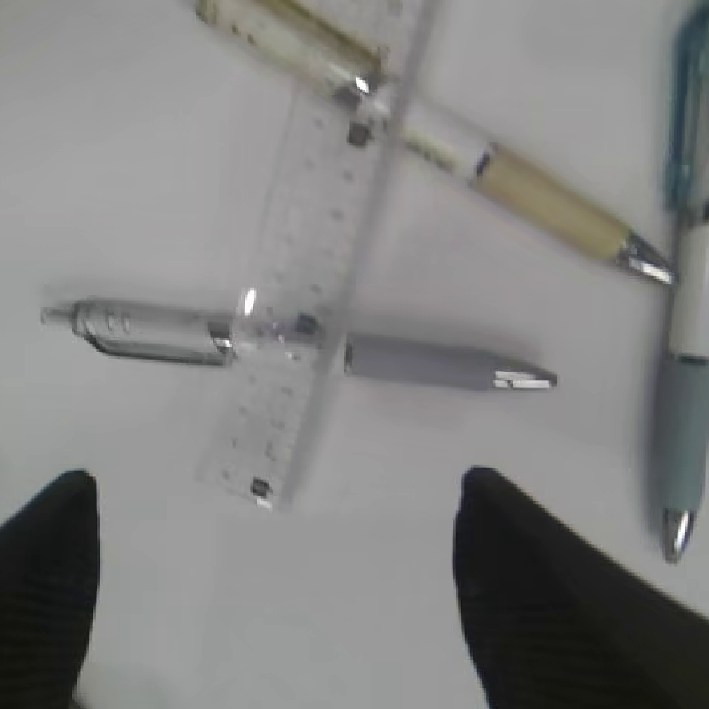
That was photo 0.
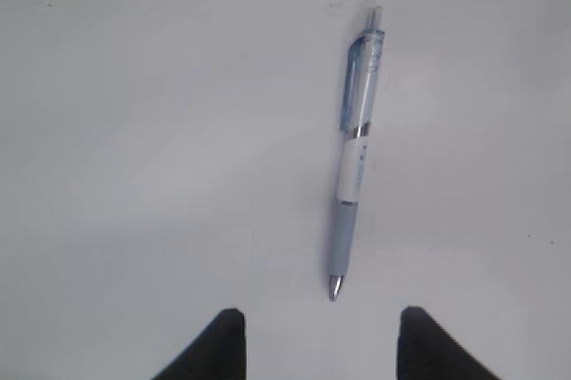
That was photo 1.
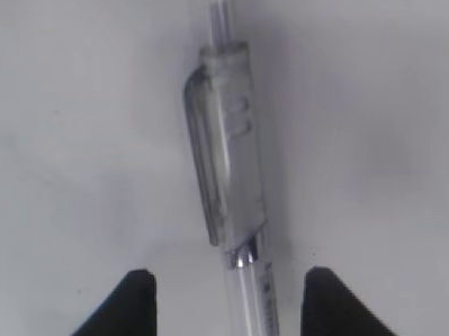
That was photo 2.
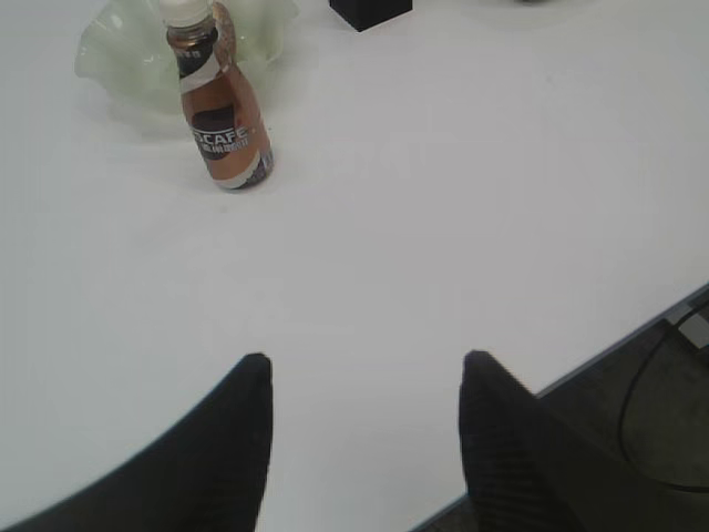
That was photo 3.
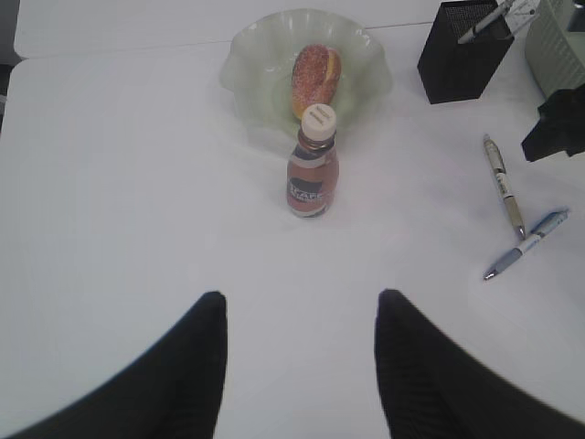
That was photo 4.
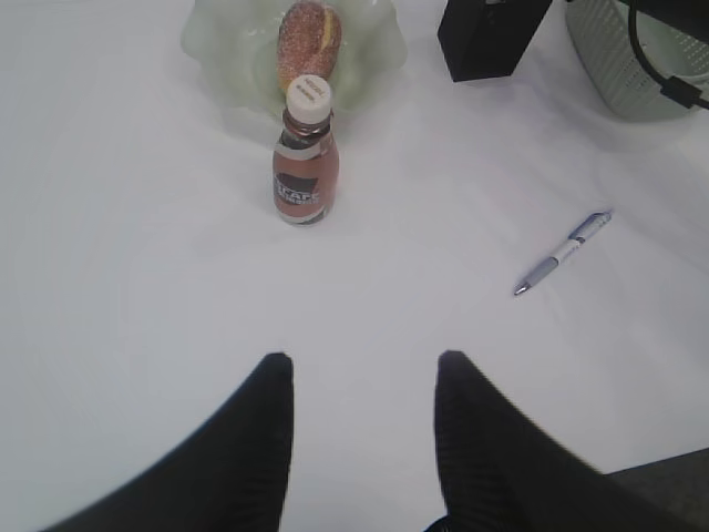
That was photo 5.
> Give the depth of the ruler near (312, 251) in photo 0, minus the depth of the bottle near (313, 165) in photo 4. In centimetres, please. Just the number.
-24.4
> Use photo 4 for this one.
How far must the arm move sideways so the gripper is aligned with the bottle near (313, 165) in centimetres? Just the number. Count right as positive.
1.6
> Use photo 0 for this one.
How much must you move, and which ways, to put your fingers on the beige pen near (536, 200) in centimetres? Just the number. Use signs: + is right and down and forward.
[6.6, -3.8, 8.1]
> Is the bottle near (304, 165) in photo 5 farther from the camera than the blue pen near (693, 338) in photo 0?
Yep.
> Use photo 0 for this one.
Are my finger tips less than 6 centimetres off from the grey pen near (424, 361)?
Nope.
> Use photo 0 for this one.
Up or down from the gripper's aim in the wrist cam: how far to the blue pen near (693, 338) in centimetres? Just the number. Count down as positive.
-0.7
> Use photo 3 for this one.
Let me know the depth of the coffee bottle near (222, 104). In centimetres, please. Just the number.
40.9
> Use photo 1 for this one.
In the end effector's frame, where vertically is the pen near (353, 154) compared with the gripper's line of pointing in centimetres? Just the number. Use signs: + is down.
-1.6
